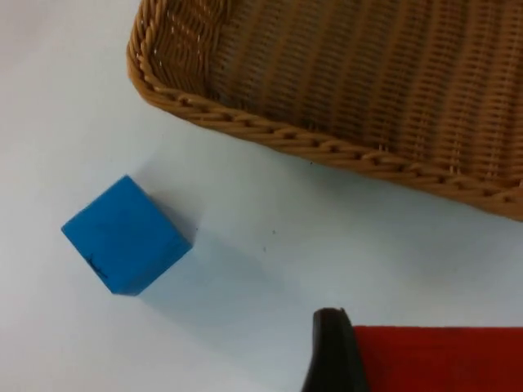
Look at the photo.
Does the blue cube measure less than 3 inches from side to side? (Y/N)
Y
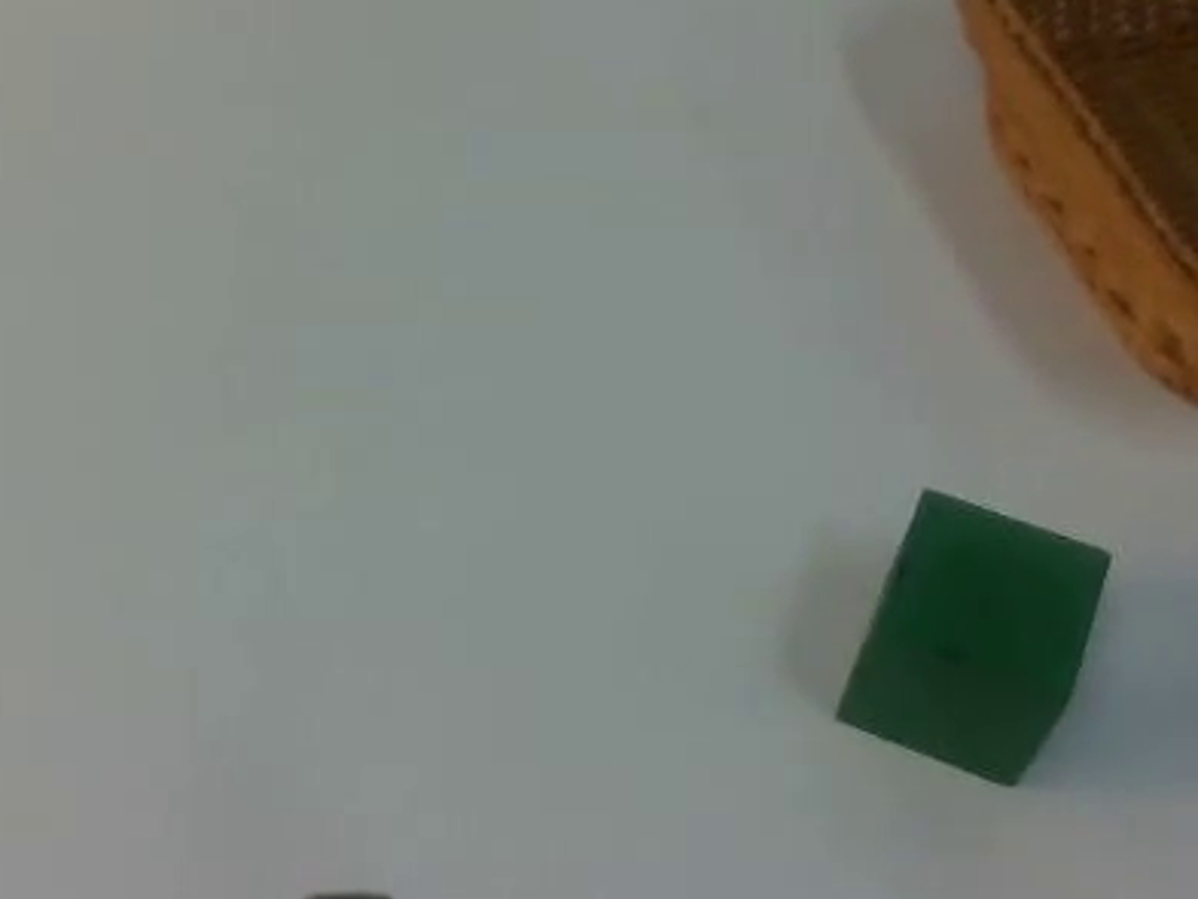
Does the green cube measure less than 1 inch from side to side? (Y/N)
N
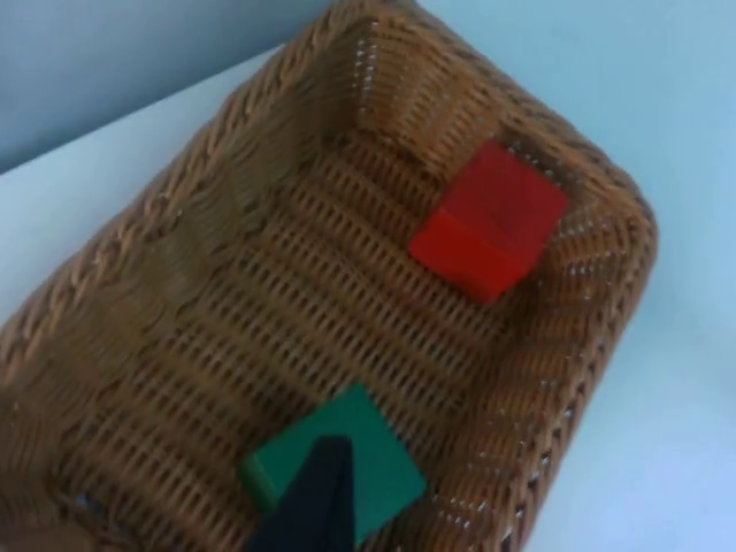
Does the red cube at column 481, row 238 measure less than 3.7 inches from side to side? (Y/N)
Y
